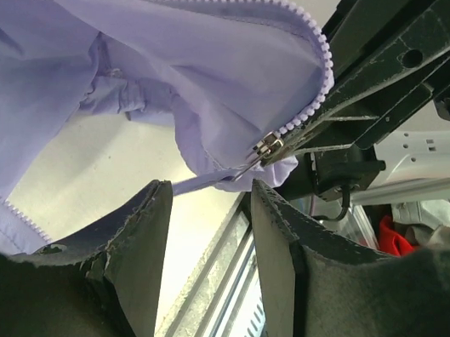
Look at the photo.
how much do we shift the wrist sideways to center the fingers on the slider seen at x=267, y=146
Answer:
1 in right.
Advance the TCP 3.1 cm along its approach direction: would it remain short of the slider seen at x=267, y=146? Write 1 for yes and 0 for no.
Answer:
0
